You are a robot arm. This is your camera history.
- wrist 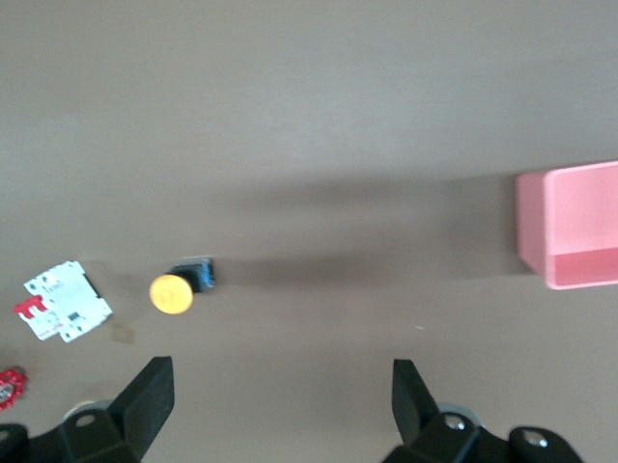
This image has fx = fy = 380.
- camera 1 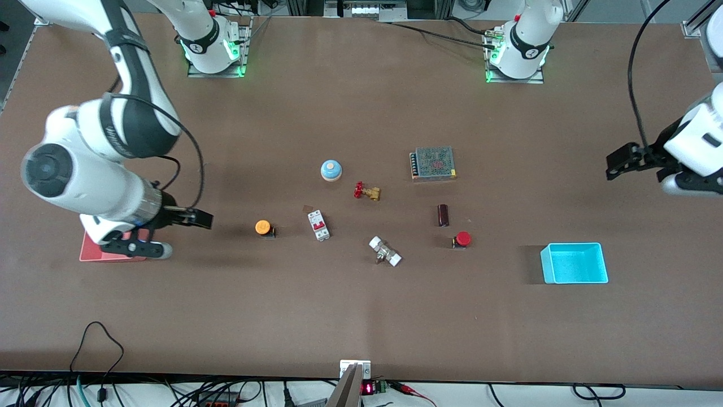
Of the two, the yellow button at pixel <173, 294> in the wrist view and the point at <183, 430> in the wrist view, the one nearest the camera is the yellow button at pixel <173, 294> in the wrist view.
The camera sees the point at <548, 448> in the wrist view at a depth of four inches.
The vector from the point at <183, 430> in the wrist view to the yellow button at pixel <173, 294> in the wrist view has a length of nine inches.
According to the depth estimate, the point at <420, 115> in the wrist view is fifteen inches from the camera.
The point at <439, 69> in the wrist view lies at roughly fourteen inches from the camera.
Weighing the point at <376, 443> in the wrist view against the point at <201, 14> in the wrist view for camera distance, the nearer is the point at <201, 14> in the wrist view.
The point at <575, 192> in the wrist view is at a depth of fifteen inches.
